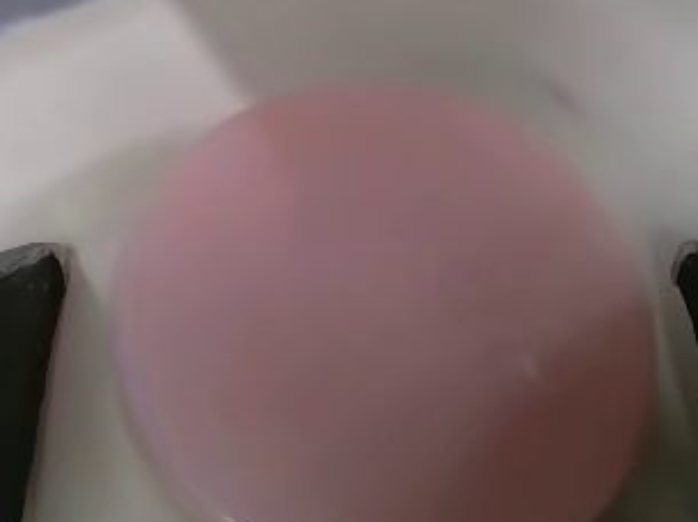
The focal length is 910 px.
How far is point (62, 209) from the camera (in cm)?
10.0
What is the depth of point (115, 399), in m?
0.092
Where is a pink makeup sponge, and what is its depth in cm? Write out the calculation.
Position in the image: (383, 335)
Edges: (158, 199), (618, 487)
Apparent size = sqrt((618 - 158)**2 + (487 - 199)**2) = 543 px
True size ~ 5.3 cm
Distance = focal length * true size / apparent size = 910 * 5.3 / 543 = 8.9 cm
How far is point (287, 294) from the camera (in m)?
0.089
